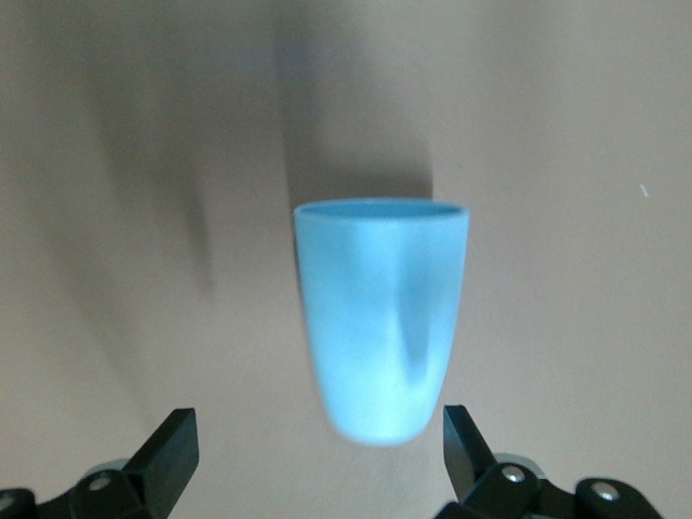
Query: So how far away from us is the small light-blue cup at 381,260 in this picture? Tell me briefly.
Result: Approximately 17.8 centimetres.
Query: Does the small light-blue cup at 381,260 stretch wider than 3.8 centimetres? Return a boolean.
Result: true
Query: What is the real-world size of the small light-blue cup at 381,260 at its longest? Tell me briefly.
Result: Looks like 12.1 centimetres.
